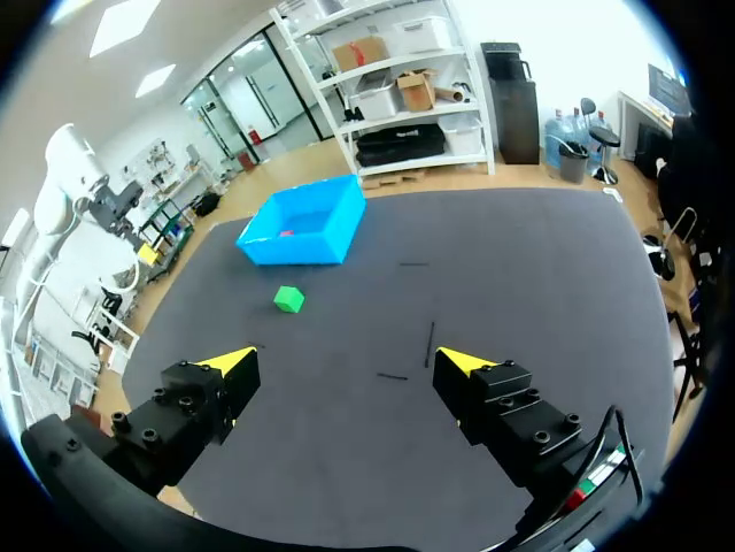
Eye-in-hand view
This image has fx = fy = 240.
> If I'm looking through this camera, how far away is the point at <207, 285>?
21.3 in
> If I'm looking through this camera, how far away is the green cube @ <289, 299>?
14.1 in
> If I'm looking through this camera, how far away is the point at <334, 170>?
97.0 in
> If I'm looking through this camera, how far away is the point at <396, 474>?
6.9 in
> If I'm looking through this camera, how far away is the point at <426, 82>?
45.6 in
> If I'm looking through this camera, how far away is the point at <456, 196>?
16.0 in
